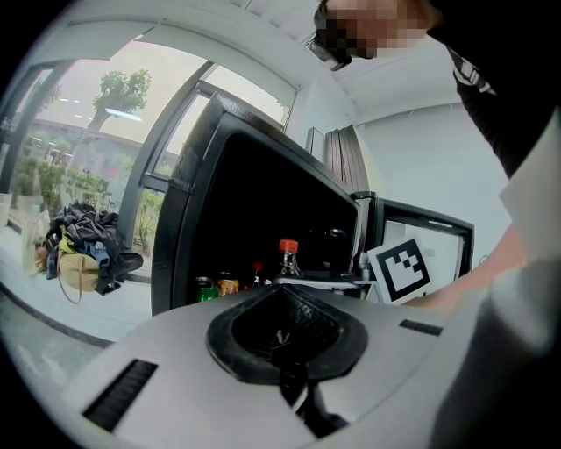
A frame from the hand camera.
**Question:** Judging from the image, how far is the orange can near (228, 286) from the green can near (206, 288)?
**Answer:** 5.7 cm

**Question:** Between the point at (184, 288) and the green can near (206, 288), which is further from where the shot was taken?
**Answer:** The green can near (206, 288)

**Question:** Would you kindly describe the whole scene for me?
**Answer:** A black gripper part on a pale surface fills the foreground, with a large black-framed compartment, some cans and a red-capped bottle behind it. On the left, a pile of dark clothing and bags sits by tall windows that look out on greenery. On the right, there is a black-and-white square marker, and part of a person with a blurred face appears at the top.

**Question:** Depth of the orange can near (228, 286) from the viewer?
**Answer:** 27.5 cm

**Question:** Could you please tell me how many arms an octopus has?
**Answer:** Eight arms

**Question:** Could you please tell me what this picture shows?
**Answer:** It is a fisheye view, from a wrist or gripper camera, of a dark open-fronted compartment with drinks beside it, in a bright room with large windows.

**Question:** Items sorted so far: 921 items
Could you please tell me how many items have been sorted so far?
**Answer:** 921 items

